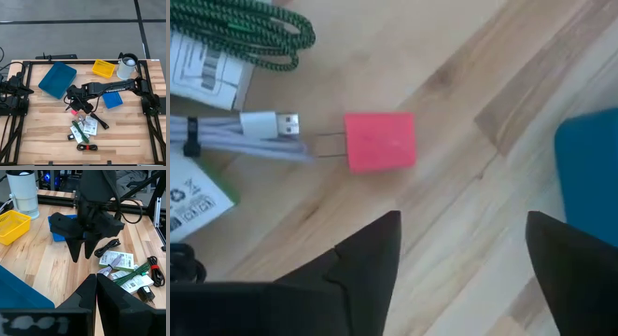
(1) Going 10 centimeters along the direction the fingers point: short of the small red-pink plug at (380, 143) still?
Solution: no
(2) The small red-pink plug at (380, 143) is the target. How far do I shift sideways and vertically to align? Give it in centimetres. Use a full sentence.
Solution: Along its own axes, the gripper should go toward the small red-pink plug at (380, 143) by 4.2 centimeters to the left and 1.0 centimeters up.
